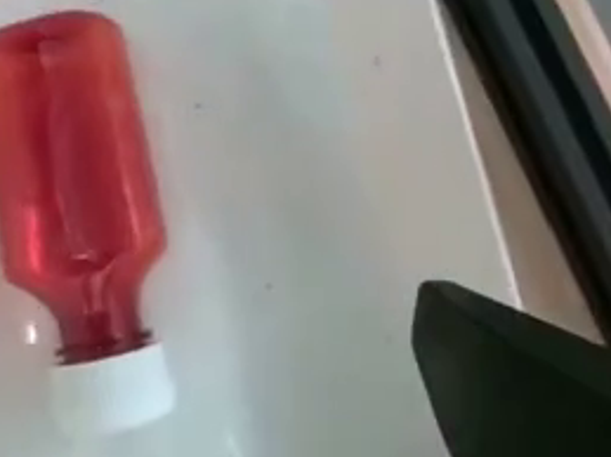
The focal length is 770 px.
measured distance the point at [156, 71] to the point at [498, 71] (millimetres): 95
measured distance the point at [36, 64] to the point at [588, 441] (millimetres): 147
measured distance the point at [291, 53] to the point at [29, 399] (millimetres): 126
